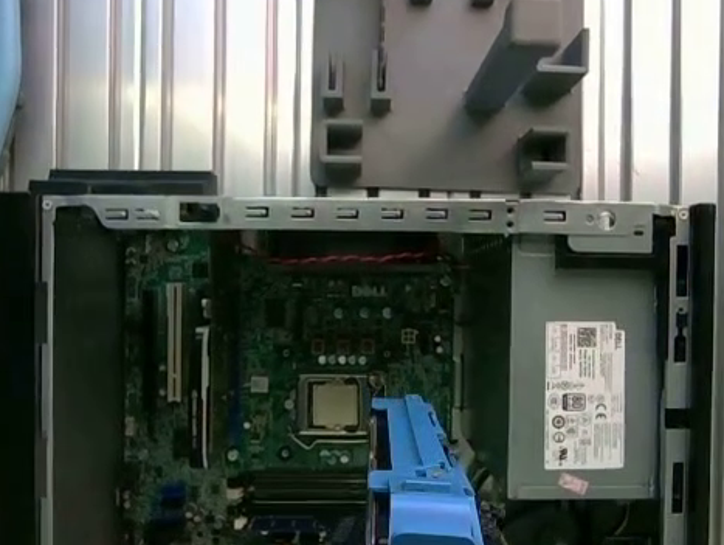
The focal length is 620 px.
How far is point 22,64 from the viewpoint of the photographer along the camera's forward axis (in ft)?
1.568

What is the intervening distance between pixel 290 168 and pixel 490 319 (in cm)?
19.9

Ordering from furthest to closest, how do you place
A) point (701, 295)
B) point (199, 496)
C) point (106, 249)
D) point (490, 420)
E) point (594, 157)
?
point (594, 157) > point (199, 496) > point (106, 249) > point (490, 420) > point (701, 295)

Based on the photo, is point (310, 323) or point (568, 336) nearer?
point (568, 336)

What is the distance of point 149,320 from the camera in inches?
17.80

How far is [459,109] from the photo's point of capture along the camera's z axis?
0.471 meters

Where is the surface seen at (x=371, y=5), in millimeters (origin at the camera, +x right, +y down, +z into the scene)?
(7, -201, 472)

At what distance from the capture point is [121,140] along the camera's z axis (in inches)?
18.74

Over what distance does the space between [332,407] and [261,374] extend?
0.191 feet

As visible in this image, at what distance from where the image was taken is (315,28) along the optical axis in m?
0.474

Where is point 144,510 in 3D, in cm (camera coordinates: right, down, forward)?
(-16.0, 17.5, 44.7)

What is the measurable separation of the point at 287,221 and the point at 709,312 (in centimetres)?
21.7

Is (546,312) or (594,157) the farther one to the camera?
(594,157)

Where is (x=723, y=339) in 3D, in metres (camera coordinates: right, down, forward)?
(0.287, 0.053, 0.473)

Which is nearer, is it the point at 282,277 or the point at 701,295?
the point at 701,295

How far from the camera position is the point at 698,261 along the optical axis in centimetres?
30.7

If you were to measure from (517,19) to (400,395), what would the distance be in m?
0.262

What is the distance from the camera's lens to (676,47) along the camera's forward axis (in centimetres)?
48.2

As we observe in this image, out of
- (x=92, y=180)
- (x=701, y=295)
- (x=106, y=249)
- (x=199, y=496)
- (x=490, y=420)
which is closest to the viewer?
(x=701, y=295)

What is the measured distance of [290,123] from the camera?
1.565ft

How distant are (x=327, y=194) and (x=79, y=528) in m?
0.278

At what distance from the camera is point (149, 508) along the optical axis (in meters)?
0.447

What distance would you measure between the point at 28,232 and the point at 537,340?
0.853ft
